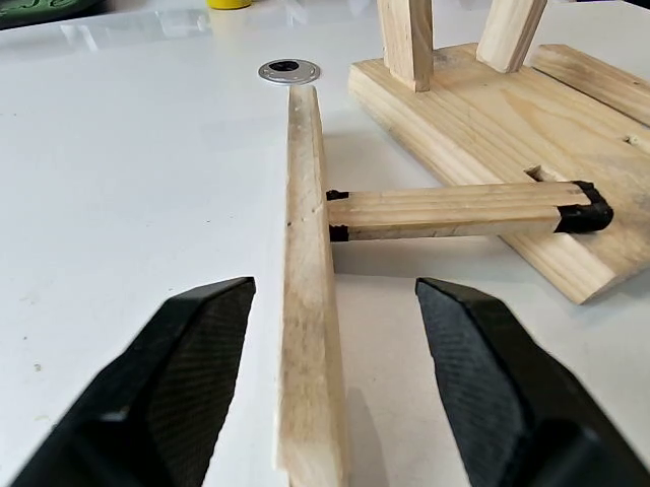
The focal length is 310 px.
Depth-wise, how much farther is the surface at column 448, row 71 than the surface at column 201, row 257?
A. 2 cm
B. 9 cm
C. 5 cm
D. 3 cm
B
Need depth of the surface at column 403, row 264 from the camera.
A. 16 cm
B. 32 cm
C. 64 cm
A
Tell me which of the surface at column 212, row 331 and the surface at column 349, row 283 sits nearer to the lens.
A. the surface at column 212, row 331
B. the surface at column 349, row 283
A
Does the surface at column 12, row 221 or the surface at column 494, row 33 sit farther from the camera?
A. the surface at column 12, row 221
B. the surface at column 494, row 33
B
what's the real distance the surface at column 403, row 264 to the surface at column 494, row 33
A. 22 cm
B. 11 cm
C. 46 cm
A
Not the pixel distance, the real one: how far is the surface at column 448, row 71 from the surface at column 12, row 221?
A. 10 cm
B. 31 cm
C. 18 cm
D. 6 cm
B
